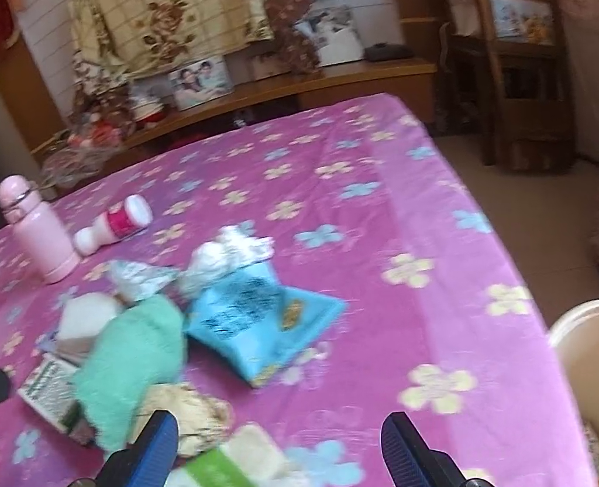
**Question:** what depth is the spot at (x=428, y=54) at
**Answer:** Around 56.6 inches

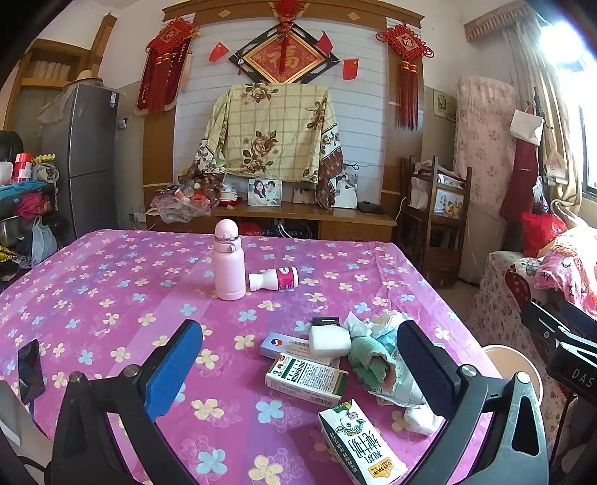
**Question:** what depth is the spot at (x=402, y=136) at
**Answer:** Around 61.9 inches

